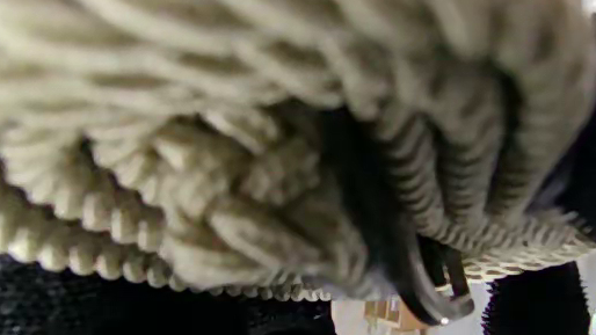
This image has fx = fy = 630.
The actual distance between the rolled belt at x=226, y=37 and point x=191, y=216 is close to 2cm.
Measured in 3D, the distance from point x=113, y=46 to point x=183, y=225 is 2cm.
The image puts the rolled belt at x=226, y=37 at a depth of 5cm.
